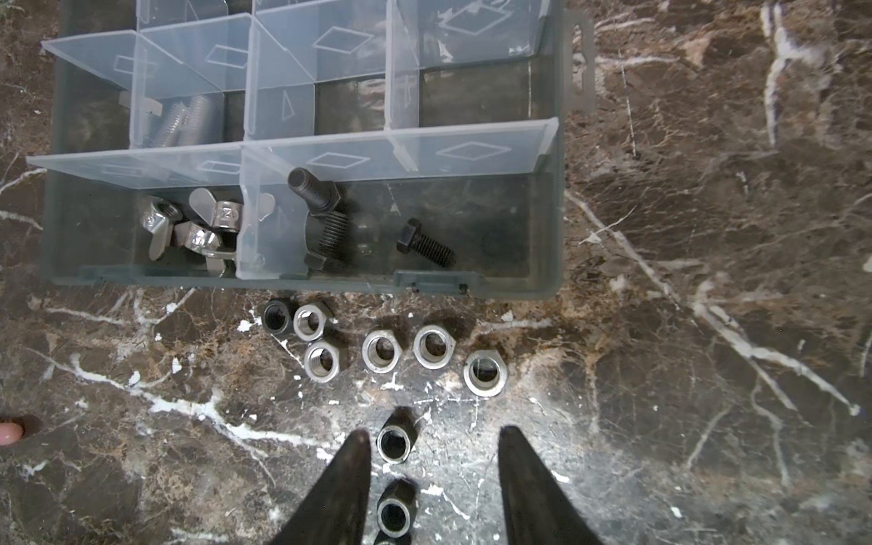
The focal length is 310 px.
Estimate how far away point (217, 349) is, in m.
0.216
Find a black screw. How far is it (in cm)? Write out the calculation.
Pixel: (437, 252)
Endpoints: (402, 232), (454, 258)
Size in the image = √((454 - 402)² + (258 - 232)²) = 58 px
True size ≈ 3.3 cm
Distance from the camera = focal length × true size / size in the image = 310 × 3.3 / 58 = 17.6 cm
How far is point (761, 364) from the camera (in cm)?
15.4
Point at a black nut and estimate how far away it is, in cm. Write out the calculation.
Pixel: (395, 512)
Endpoints: (377, 508), (416, 508)
Size in the image = 416 - 377 = 39 px
True size ≈ 2.2 cm
Distance from the camera = focal length × true size / size in the image = 310 × 2.2 / 39 = 17.5 cm
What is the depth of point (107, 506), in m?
0.228
